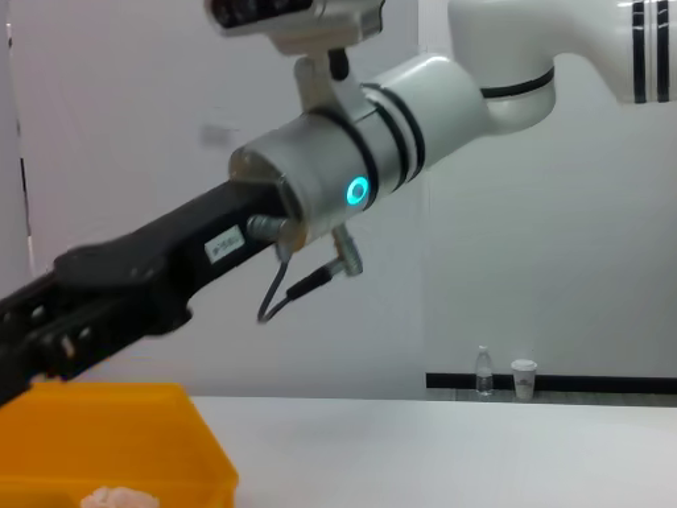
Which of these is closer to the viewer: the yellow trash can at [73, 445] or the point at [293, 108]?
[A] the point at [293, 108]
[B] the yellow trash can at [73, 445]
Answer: B
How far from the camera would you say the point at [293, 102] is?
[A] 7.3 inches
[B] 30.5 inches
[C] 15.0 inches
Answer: B
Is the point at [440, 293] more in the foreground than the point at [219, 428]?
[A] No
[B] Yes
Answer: A
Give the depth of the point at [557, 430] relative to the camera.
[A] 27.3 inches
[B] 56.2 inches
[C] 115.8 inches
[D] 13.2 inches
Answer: A
